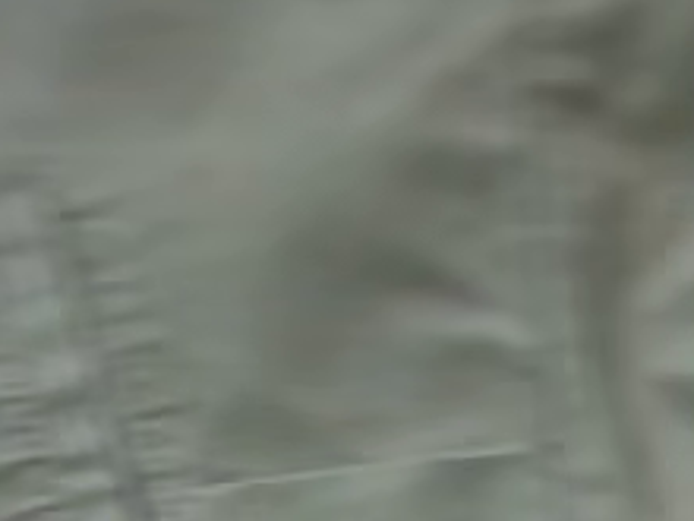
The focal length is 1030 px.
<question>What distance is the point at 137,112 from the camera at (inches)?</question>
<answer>6.9in.</answer>
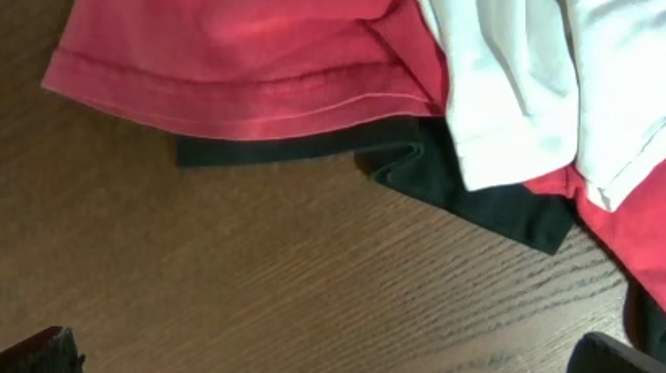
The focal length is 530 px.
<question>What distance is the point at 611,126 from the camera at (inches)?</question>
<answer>7.1in.</answer>
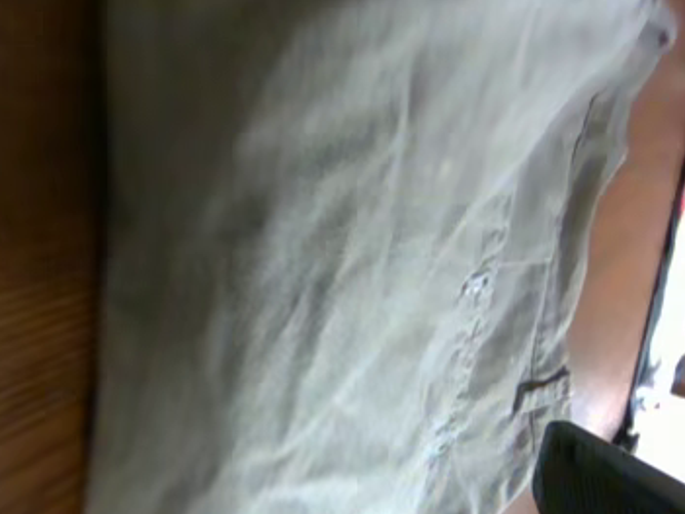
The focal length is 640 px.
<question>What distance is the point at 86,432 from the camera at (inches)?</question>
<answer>5.2in.</answer>
